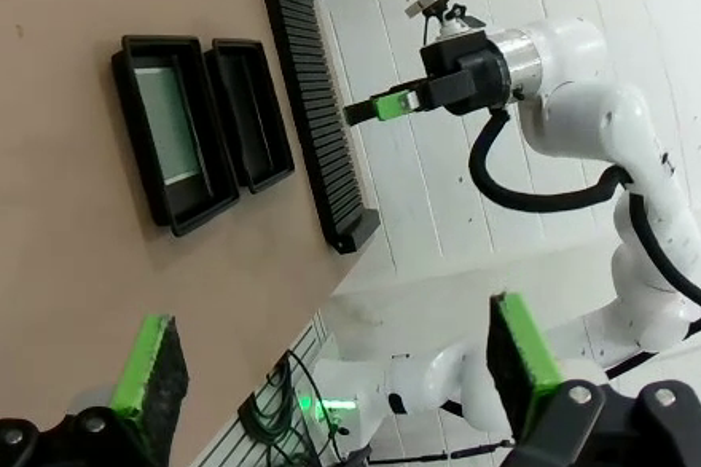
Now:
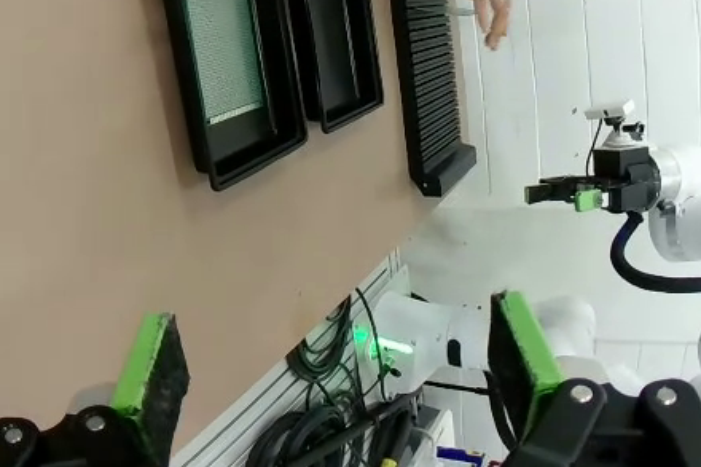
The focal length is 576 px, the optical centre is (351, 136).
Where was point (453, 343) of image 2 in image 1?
[393, 396]
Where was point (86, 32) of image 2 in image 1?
[63, 105]
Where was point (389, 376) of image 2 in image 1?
[338, 436]
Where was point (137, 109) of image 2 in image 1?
[106, 170]
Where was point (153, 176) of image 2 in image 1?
[124, 227]
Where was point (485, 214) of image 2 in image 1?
[396, 292]
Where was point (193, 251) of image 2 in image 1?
[161, 294]
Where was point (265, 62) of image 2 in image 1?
[196, 136]
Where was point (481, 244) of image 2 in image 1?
[398, 321]
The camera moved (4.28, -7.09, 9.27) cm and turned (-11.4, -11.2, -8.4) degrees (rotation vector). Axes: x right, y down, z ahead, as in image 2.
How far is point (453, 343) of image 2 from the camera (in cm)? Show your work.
Match in image 1: (393, 396)
Lens distortion: too large to triangulate
Depth ≈ 94.8 cm
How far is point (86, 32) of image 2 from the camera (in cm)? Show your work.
Match in image 1: (63, 105)
Lens distortion: too large to triangulate
Depth ≈ 35.9 cm
